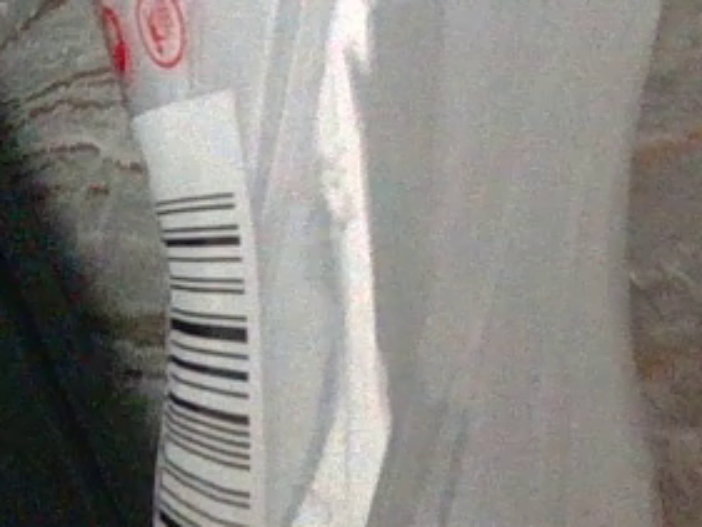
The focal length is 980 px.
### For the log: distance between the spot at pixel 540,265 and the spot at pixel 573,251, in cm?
0.3cm

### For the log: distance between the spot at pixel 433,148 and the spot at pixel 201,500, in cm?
3.3cm

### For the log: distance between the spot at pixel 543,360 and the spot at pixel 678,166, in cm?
5.1cm

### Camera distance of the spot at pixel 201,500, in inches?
3.0in

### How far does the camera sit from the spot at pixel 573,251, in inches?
2.7in

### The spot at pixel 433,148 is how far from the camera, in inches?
2.6in

